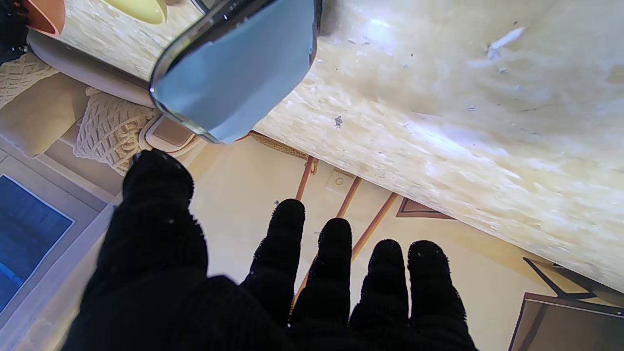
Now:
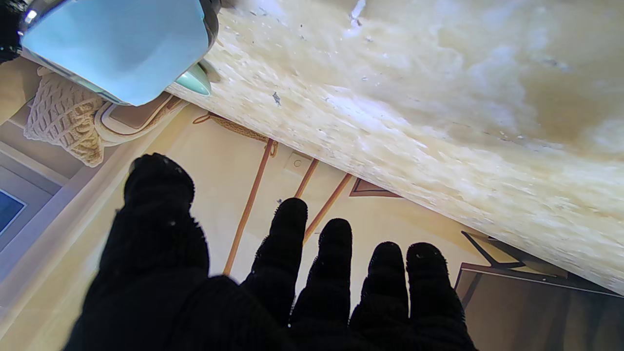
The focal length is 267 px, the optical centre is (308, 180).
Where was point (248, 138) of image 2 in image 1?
[288, 155]
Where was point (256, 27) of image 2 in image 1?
[347, 54]
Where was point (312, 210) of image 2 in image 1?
[355, 230]
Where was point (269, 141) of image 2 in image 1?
[309, 158]
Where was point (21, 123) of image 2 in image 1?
[70, 141]
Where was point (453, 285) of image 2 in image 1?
[515, 317]
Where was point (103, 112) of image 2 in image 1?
[147, 130]
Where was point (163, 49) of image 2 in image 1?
[269, 87]
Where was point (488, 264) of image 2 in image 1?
[554, 294]
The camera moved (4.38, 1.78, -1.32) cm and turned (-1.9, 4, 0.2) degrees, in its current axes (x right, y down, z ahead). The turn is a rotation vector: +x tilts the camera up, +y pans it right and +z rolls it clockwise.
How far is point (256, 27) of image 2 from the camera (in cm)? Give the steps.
In image 1: (347, 54)
Lens distortion: small
With the camera's turn undone = (347, 54) rotated by (1.9, -4, -0.2) degrees = (328, 44)
Parallax in x = 328 - 256 = 72 px
Pixels from centre = 328 - 308 = 20 px
Depth = (focal length * move right - pixels from centre * move ahead) / parallax = (267 * 4.38 - 20 * (-1.32)) / 72 = (1169.46 - (-26.4)) / 72 = 1195.86 / 72 = 16.6 cm
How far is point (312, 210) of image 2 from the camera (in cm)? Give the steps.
In image 1: (355, 230)
Lens distortion: small
With the camera's turn undone = (355, 230) rotated by (1.9, -4, -0.2) degrees = (336, 220)
Parallax in x = 336 - 312 = 24 px
Pixels from centre = 336 - 308 = 28 px
Depth = (focal length * move right - pixels from centre * move ahead) / parallax = (267 * 4.38 - 28 * (-1.32)) / 24 = (1169.46 - (-36.96)) / 24 = 1206.42 / 24 = 50.3 cm
